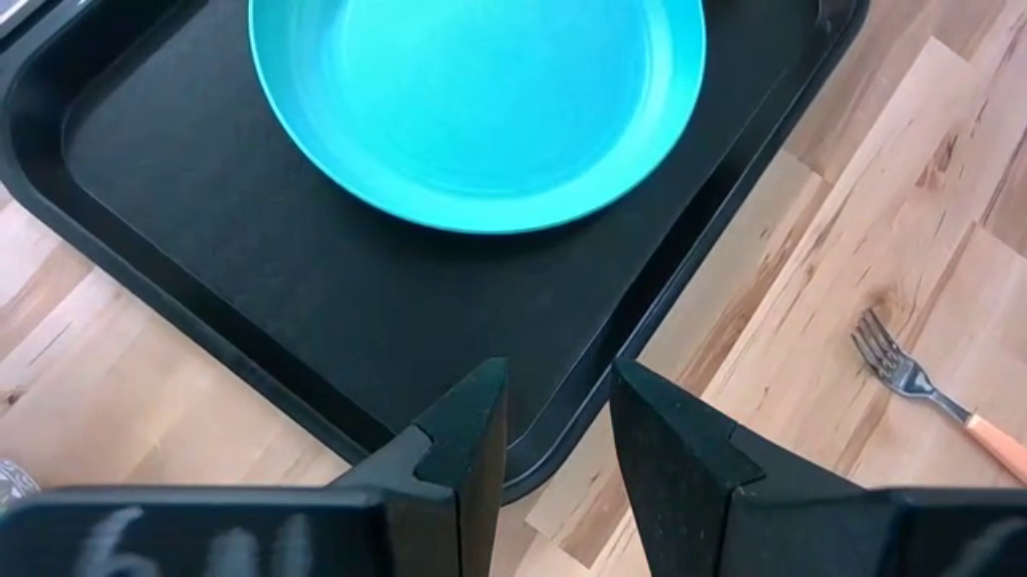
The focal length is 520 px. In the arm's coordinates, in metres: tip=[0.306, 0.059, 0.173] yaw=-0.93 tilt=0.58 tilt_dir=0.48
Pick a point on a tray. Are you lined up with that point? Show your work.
Tray: at (350, 305)
Where the gripper would land: (503, 399)
Offset right in the image ≈ -0.085 m
Offset up in the image ≈ 0.051 m
Image right, in the arm's axes = (cos(yaw), sin(yaw)) = (cos(-0.93), sin(-0.93)) = (0.598, -0.802)
Image up, in the arm's axes = (-sin(yaw), cos(yaw)) = (0.802, 0.598)
Move = offset right · image right + offset up · image up = -0.085 · (0.598, -0.802) + 0.051 · (0.802, 0.598) = (-0.010, 0.099) m
Goal = tip + move = (0.306, 0.059) + (-0.010, 0.099) = (0.296, 0.158) m
Length of the move = √((-0.010)² + 0.099²) = 0.100 m
Lined up (within 0.02 m)? 0.100 ≥ 0.02, so no
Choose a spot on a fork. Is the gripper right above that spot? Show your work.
Fork: at (893, 366)
Where the gripper would land: (503, 399)
Offset right in the image ≈ 0.240 m
Offset up in the image ≈ 0.019 m
Image right, in the arm's axes = (cos(yaw), sin(yaw)) = (cos(-0.93), sin(-0.93)) = (0.598, -0.802)
Image up, in the arm's axes = (-sin(yaw), cos(yaw)) = (0.802, 0.598)
Move = offset right · image right + offset up · image up = 0.240 · (0.598, -0.802) + 0.019 · (0.802, 0.598) = (0.159, -0.181) m
Goal = tip + move = (0.306, 0.059) + (0.159, -0.181) = (0.465, -0.122) m
Length of the move = √(0.159² + (-0.181)²) = 0.241 m
Lined up (within 0.02 m)? 0.241 ≥ 0.02, so no
